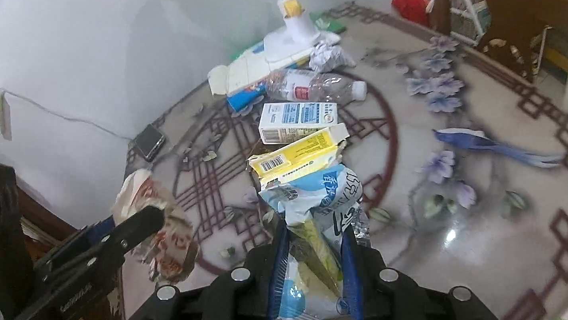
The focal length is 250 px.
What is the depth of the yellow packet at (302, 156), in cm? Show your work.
True size ≈ 12.0 cm
Edge pixels: (257, 174), (339, 142)
Size in pixels = sqrt((339 - 257)^2 + (174 - 142)^2) = 88 px
Distance = focal length * true size / size in pixels = 250 * 12.0 / 88 = 34.1 cm
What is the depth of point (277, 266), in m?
0.086
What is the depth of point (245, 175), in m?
0.388
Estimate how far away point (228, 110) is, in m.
0.523
